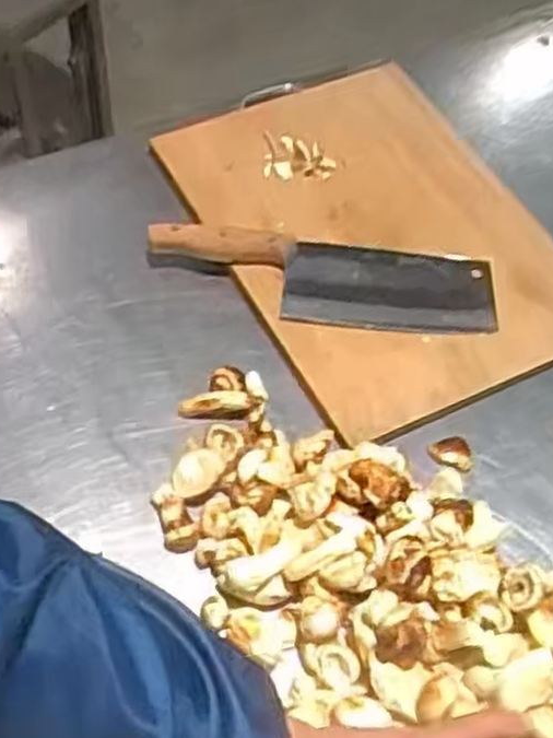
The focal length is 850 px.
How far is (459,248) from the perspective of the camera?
770mm

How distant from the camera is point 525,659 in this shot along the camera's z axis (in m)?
0.499

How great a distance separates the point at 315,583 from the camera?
558mm

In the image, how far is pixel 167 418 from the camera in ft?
2.214

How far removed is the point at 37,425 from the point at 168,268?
18.5 cm

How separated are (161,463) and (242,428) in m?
0.068

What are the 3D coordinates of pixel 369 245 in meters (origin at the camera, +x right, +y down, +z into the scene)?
(0.082, -0.107, 0.769)

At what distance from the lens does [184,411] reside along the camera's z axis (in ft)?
2.204

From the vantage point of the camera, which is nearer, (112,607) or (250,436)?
(112,607)

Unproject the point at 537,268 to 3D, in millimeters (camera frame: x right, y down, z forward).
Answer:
(230, -87, 773)

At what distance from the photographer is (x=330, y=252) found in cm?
76.0

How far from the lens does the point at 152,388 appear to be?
69.0 cm

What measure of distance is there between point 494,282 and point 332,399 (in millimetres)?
189

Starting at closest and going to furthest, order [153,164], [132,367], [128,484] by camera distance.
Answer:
1. [128,484]
2. [132,367]
3. [153,164]

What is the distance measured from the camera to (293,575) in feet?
1.824

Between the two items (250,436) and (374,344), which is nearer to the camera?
(250,436)

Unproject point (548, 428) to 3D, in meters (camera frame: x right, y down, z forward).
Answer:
(0.219, 0.048, 0.692)

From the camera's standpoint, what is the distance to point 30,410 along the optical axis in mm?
673

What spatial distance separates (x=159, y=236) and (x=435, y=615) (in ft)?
1.294

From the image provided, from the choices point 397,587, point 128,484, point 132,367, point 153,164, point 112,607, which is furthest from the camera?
point 153,164

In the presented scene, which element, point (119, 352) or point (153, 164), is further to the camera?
point (153, 164)

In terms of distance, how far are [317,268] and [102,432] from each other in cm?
23.4

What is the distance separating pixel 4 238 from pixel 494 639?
53.5 cm
